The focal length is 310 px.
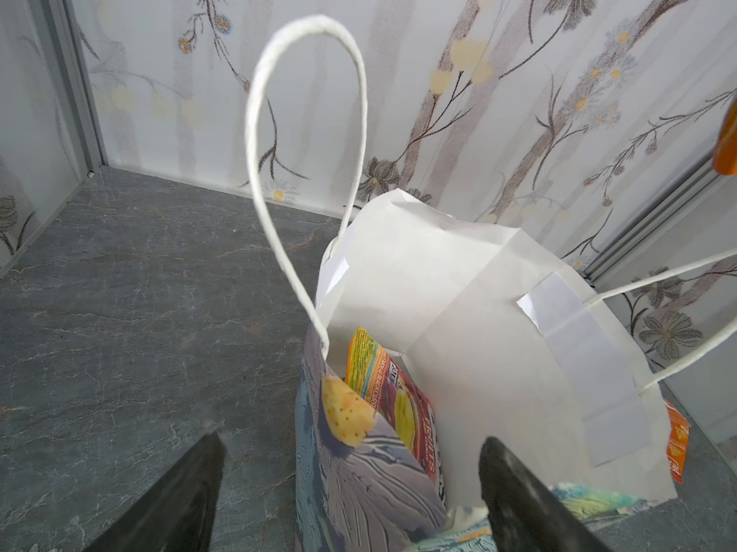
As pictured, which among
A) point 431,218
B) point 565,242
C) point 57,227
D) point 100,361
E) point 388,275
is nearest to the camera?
point 431,218

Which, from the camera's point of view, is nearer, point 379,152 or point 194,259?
point 194,259

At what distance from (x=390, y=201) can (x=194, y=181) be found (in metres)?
0.512

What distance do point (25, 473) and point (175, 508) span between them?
31.7cm

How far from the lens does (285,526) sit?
0.287 metres

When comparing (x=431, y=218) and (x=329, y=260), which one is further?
(x=431, y=218)

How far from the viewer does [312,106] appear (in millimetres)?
524

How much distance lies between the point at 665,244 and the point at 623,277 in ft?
0.363

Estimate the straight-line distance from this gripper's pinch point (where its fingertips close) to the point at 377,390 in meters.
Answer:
0.171

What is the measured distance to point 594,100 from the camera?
0.591m

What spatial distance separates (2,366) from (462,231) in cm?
44.4

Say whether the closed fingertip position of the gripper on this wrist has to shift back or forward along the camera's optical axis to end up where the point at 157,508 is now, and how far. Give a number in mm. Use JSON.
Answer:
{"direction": "back", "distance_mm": 32}

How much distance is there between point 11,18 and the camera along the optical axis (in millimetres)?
332

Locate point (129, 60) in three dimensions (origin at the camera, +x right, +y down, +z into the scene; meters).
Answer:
(-0.357, -0.301, 0.435)

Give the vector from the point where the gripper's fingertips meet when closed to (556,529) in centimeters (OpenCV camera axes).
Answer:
(4.3, -0.3, -3.0)

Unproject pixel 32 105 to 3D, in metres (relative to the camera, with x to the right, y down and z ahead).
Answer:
(-0.444, -0.211, 0.380)

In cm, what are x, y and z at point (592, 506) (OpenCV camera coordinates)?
(9.0, 8.7, 13.0)

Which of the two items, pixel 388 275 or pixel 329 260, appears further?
pixel 388 275

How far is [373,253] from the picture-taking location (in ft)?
0.847

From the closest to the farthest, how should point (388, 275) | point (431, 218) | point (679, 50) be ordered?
point (431, 218) → point (388, 275) → point (679, 50)

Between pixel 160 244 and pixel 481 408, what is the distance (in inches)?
18.18

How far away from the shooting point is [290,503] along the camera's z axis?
0.985 ft

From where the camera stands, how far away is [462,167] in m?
0.642

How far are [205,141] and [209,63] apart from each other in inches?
4.76

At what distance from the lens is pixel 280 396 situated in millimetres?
361

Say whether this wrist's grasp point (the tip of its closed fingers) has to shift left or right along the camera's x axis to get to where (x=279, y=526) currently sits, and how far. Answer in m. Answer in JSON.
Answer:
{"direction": "left", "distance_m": 0.078}

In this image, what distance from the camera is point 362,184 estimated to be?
63.5 cm
